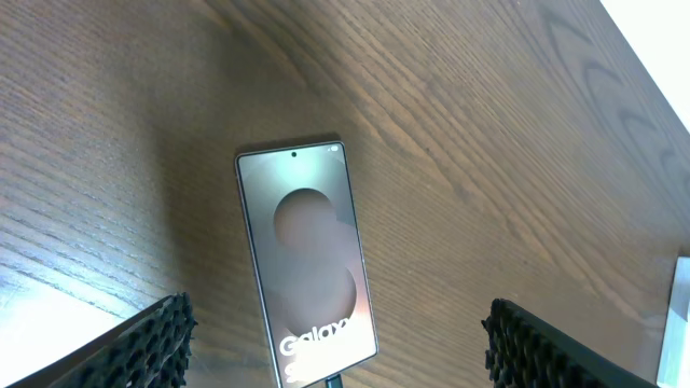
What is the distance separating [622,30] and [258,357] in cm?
61.8

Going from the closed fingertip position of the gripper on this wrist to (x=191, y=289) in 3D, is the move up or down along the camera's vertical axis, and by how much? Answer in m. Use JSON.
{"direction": "down", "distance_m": 0.023}

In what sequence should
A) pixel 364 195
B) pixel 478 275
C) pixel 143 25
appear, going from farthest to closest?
pixel 478 275
pixel 364 195
pixel 143 25

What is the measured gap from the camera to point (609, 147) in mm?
465

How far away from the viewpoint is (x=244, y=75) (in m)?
0.228

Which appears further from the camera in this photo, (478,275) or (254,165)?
(478,275)

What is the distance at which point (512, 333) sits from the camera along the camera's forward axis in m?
0.082

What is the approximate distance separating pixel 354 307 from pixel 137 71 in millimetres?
204

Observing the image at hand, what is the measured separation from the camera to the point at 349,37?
26.7 centimetres

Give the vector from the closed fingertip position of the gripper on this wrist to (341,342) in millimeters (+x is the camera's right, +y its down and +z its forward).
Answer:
(-3, 70, 152)

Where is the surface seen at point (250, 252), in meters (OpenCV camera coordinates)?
(-0.063, 0.038, 0.227)

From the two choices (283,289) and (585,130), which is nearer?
(283,289)

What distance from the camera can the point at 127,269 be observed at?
0.636 ft

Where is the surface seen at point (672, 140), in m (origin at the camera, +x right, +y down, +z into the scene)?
(0.534, -0.089, 0.571)

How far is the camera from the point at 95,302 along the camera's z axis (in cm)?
18.6

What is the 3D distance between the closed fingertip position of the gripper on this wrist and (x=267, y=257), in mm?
138

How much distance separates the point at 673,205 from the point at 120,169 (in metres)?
0.759

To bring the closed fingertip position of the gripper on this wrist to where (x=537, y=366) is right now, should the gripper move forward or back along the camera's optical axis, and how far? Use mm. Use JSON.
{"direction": "back", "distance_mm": 23}

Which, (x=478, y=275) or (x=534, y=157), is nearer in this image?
(x=478, y=275)

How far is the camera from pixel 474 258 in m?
0.330

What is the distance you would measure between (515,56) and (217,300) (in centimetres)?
36.7

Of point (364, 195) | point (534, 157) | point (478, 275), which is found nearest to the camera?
point (364, 195)

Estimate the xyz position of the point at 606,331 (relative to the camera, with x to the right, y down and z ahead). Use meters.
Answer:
(0.337, 0.178, 0.450)

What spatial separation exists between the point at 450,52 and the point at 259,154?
20.8 cm

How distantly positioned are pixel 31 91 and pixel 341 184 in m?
0.177

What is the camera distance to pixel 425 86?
0.304m

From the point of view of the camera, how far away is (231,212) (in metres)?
0.222
